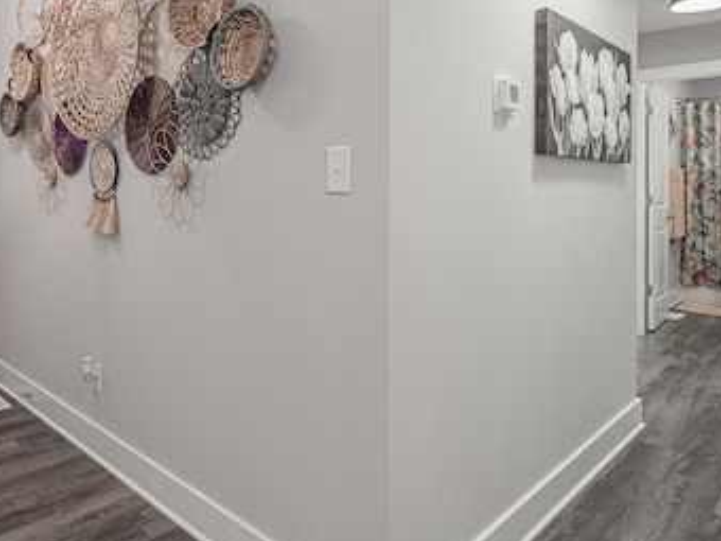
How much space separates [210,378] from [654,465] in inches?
79.6

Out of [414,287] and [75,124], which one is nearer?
[414,287]

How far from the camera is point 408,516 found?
1.74 metres

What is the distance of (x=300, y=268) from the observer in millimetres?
1754

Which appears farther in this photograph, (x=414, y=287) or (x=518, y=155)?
(x=518, y=155)

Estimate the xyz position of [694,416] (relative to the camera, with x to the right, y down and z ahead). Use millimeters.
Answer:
(1660, 707, 3656)

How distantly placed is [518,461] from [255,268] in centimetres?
112

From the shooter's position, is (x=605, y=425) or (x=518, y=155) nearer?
(x=518, y=155)

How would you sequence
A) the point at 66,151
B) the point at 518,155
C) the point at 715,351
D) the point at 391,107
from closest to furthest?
the point at 391,107 → the point at 518,155 → the point at 66,151 → the point at 715,351

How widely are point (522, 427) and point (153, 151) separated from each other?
1598 millimetres

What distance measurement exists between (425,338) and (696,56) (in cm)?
436

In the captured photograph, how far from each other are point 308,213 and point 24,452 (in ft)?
6.02

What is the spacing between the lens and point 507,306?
2164 millimetres

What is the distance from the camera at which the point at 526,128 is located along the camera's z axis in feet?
7.20

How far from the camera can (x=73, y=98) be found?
243 centimetres

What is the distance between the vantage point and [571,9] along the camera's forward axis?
2.46 m

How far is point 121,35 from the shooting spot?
7.04 ft

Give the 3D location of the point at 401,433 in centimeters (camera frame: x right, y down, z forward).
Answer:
(9, 40, 169)

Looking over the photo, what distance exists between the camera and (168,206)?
2.13m

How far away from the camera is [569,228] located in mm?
2560

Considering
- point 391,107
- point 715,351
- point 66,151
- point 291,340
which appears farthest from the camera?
point 715,351

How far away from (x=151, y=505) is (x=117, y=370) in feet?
1.70

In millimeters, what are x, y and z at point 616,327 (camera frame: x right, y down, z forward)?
(1119, 229, 3106)
